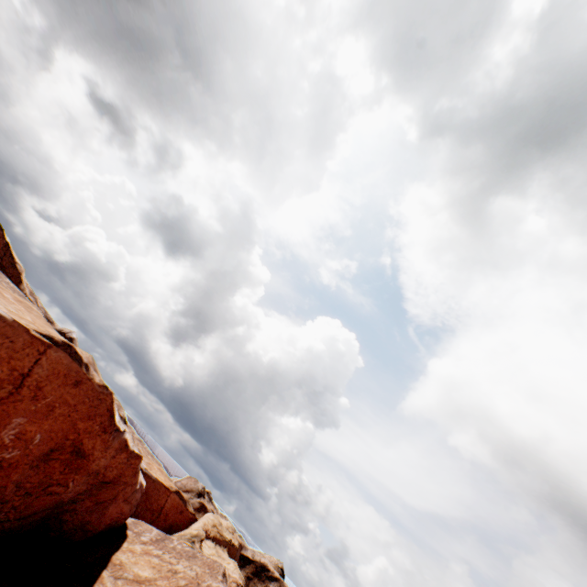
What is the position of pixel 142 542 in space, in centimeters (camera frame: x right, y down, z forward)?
(-1170, 1932, 2277)

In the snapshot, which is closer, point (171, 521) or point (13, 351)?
point (13, 351)

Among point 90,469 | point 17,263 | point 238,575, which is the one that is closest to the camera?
point 90,469

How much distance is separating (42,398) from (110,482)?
11520 millimetres

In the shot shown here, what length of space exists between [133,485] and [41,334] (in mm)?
16971

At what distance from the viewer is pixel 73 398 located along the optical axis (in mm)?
13938

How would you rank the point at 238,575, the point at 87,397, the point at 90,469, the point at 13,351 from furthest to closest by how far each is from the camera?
the point at 238,575, the point at 90,469, the point at 87,397, the point at 13,351

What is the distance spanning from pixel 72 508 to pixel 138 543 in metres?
6.46

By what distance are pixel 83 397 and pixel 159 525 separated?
97.5ft

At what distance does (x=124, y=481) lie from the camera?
2161cm

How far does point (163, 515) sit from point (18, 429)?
2981cm

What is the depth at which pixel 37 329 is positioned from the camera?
12.2 m

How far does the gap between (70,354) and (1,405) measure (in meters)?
2.78

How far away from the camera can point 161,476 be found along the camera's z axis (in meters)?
37.8

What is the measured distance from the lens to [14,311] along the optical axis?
505 inches

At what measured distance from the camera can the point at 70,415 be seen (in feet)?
46.6

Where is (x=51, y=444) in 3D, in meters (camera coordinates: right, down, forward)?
(-11.76, 7.34, 14.28)

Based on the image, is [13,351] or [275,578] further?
[275,578]

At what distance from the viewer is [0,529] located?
15375 mm

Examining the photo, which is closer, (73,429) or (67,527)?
(73,429)

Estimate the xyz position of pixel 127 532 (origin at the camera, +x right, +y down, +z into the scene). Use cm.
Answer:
(-1321, 1897, 2330)

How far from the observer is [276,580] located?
41.3 m

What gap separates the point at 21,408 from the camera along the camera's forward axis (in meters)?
12.2
